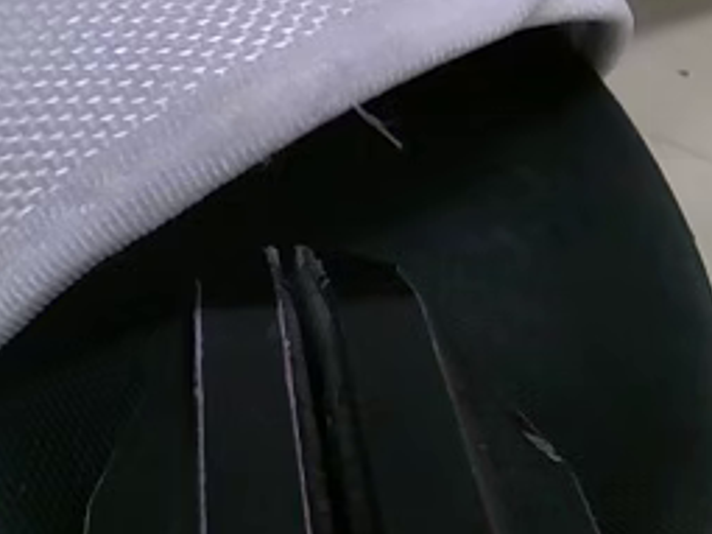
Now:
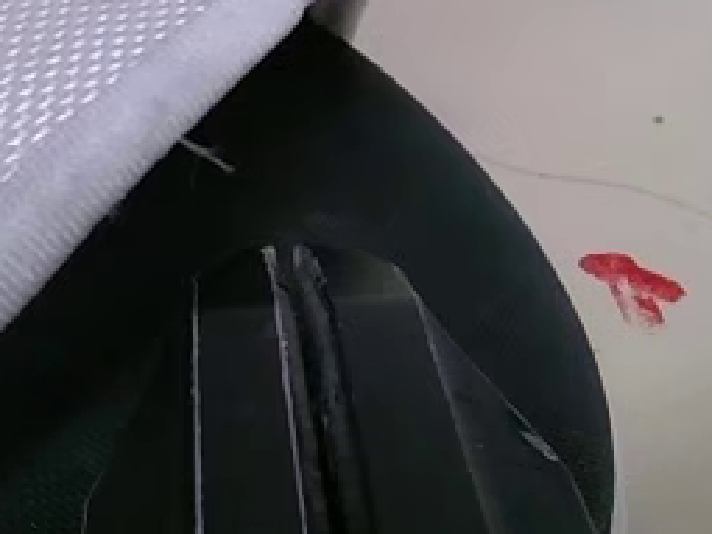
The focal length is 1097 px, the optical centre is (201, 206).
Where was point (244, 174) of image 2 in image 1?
moved
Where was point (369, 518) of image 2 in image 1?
on the gripper
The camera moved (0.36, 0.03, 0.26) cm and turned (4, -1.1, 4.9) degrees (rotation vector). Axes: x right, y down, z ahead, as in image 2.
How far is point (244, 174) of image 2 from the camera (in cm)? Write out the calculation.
Same point in image 1: it moved, so can't triangulate
Estimated depth: about 11.7 cm
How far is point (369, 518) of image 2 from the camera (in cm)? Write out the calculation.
Same point in image 1: it moves with the camera, so can't triangulate
Estimated depth: about 6.2 cm
